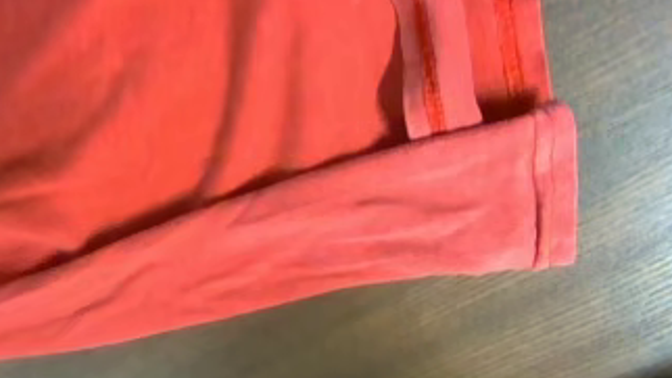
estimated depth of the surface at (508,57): 258 mm
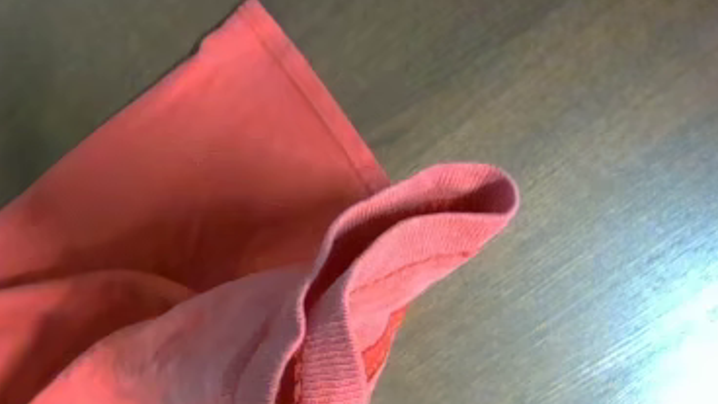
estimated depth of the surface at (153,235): 411 mm
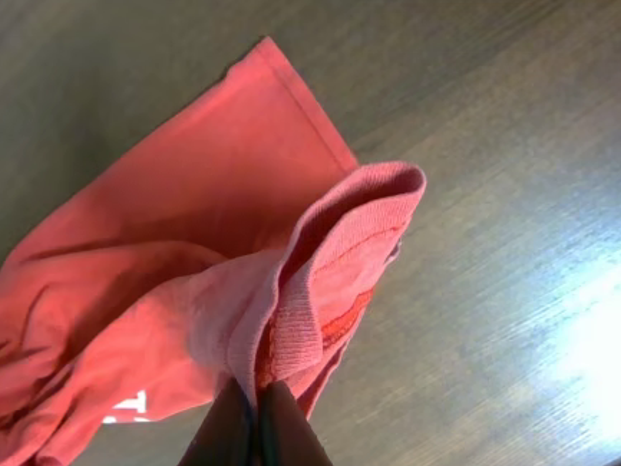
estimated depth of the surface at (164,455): 423 mm
